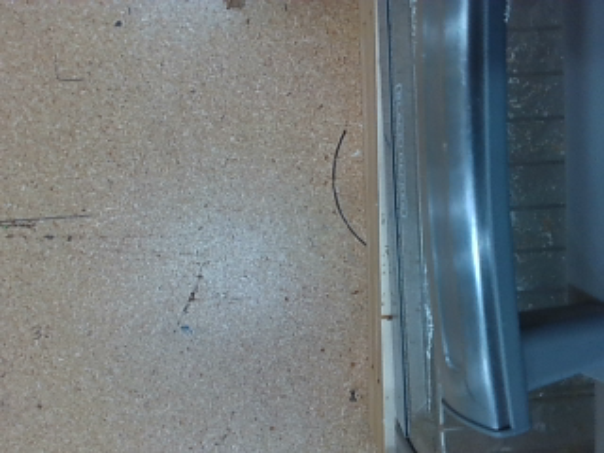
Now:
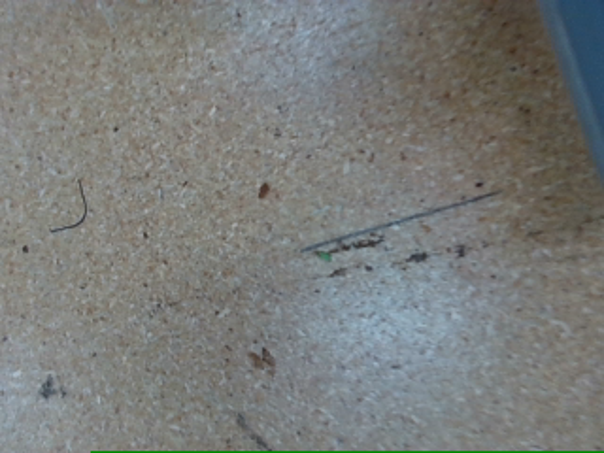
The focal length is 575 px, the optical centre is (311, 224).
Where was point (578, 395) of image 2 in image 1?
[107, 310]
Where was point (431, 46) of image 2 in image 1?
[74, 141]
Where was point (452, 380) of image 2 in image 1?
[53, 294]
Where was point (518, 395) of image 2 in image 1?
[81, 306]
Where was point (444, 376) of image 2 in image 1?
[50, 292]
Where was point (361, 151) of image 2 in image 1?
[32, 182]
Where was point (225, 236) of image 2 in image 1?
out of view
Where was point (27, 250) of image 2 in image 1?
out of view
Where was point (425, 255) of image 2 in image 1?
[52, 237]
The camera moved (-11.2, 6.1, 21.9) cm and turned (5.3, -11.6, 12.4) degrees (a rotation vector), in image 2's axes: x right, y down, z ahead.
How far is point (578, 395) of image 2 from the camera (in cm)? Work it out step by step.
Same point in image 1: (107, 310)
Lens distortion: small
With the camera's turn undone = (107, 310) rotated by (-5.3, 11.6, -12.4) degrees = (255, 389)
Shift in x = 255 - 578 = -323 px
Pixels from centre = 255 - 311 = -56 px
Depth = (focal length * move right - pixels from centre * move ahead) / shift = (575 * (-11.2) - (-56) * 21.9) / (-323) = (-6440 - (-1226.4)) / (-323) = -5213.6 / (-323) = 16.1 cm
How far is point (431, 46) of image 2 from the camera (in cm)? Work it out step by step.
Same point in image 1: (74, 141)
Lens distortion: small
With the camera's turn undone = (74, 141) rotated by (-5.3, 11.6, -12.4) degrees = (196, 235)
Shift in x = 196 - 431 = -235 px
Pixels from centre = 196 - 311 = -115 px
Depth = (focal length * move right - pixels from centre * move ahead) / shift = (575 * (-11.2) - (-115) * 21.9) / (-235) = (-6440 - (-2518.5)) / (-235) = -3921.5 / (-235) = 16.7 cm
